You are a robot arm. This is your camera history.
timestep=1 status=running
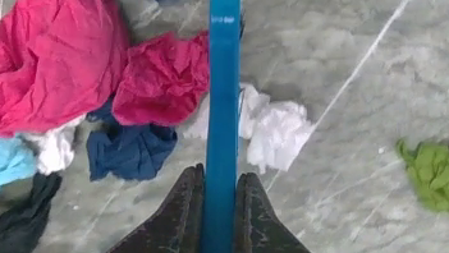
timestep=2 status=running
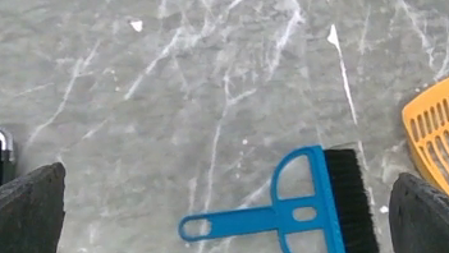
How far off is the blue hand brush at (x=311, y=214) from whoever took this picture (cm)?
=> About 44.1 cm.
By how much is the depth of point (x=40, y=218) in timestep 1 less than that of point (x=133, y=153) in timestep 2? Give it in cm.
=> 16.4 cm.
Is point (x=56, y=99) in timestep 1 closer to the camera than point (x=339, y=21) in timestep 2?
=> Yes.
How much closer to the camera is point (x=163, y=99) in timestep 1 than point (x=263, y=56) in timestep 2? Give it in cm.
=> 23.9 cm.
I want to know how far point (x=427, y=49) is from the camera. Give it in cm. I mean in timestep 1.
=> About 30.3 cm.
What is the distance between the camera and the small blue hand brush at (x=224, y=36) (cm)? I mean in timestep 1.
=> About 15.4 cm.
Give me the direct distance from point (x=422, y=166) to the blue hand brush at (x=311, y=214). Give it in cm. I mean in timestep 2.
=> About 10.2 cm.
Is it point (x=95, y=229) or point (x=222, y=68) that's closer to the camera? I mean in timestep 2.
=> Point (x=95, y=229).
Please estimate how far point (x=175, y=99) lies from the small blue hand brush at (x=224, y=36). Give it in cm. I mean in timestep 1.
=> About 9.7 cm.
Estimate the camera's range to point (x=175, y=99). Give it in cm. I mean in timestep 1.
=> About 24.8 cm.
